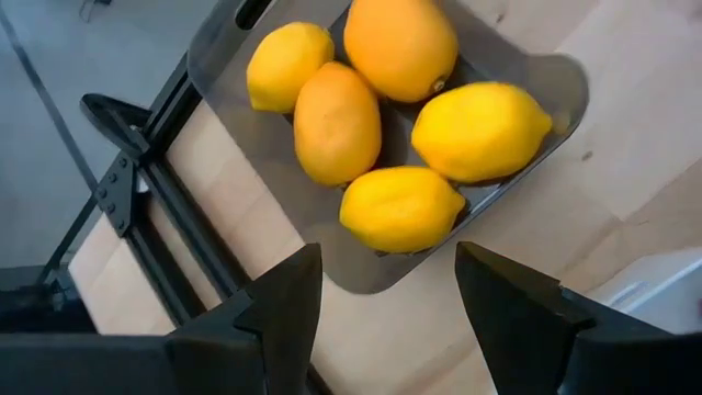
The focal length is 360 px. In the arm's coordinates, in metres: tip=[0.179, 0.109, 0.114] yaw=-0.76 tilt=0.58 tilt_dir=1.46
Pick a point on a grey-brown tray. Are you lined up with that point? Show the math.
Grey-brown tray: pixel (364, 270)
Going straight down, the gripper lands at: (437, 251)
Error right in the picture ≈ -0.053 m
Error up in the picture ≈ -0.014 m
Picture right, in the arm's axes = (cos(yaw), sin(yaw)) = (cos(-0.76), sin(-0.76)) = (0.725, -0.689)
Picture up, in the arm's axes = (-sin(yaw), cos(yaw)) = (0.689, 0.725)
Move = error right × picture right + error up × picture up = -0.053 × (0.725, -0.689) + (-0.014) × (0.689, 0.725) = (-0.048, 0.026) m
Goal = tip + move = (0.179, 0.109) + (-0.048, 0.026) = (0.131, 0.135) m
Distance to move = √((-0.048)² + 0.026²) = 0.055 m
Lined up (within 0.02 m)? 0.055 ≥ 0.02, so no
